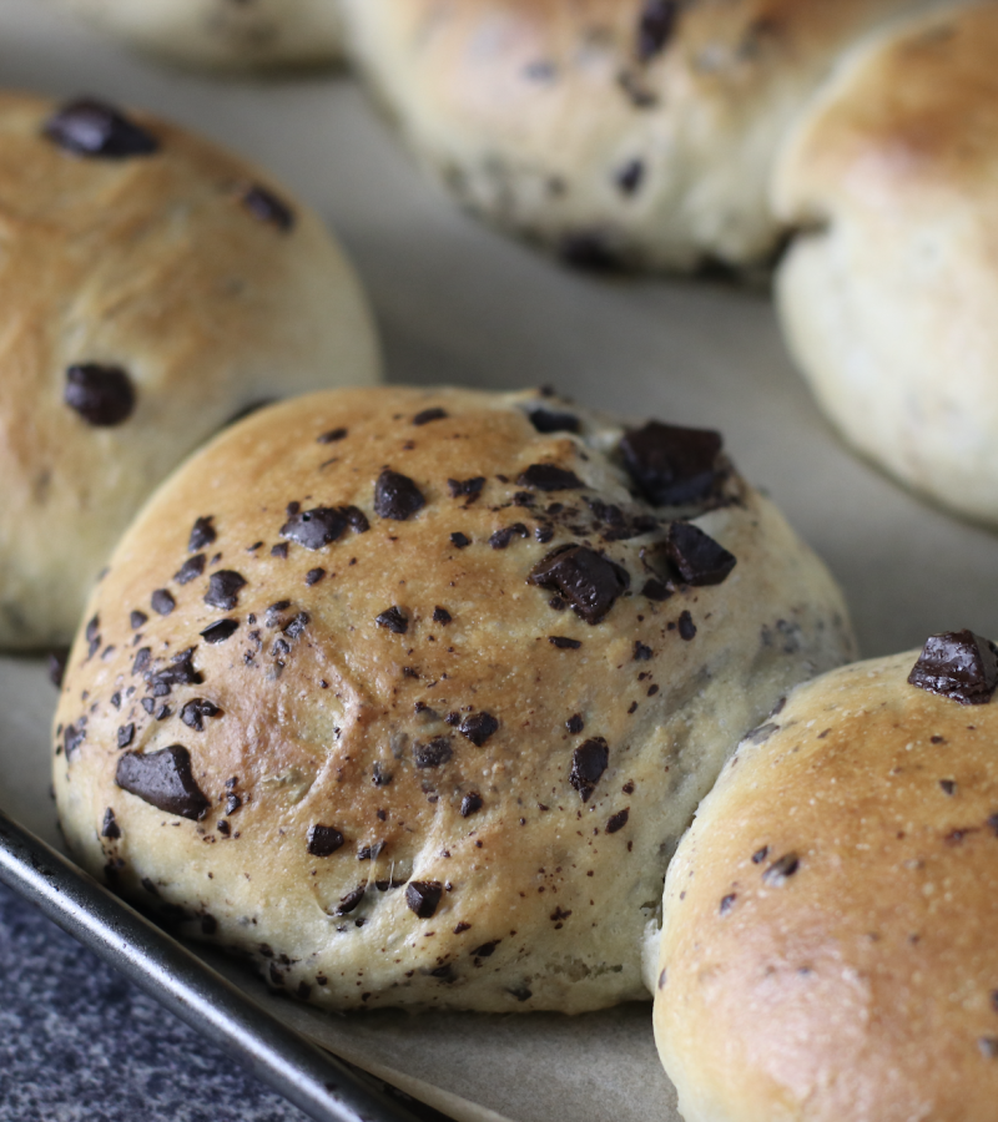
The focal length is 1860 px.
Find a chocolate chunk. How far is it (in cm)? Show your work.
Pixel: (97, 131)
Opposite edges: (48, 120), (159, 145)
Size in pixels = √((159 - 48)² + (145 - 120)²) = 114 px
Actual size ≈ 1.6 cm
Distance from the camera = focal length × actual size / size in pixels = 1860 × 1.6 / 114 = 26.1 cm
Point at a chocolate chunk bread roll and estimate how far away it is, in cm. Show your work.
Pixel: (429, 688)
Opposite edges: (61, 807), (822, 570)
Size in pixels = √((822 - 61)² + (807 - 570)²) = 797 px
Actual size ≈ 8.8 cm
Distance from the camera = focal length × actual size / size in pixels = 1860 × 8.8 / 797 = 20.5 cm
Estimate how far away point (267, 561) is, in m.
0.209
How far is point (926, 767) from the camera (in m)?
0.191
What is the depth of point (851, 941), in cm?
18.2
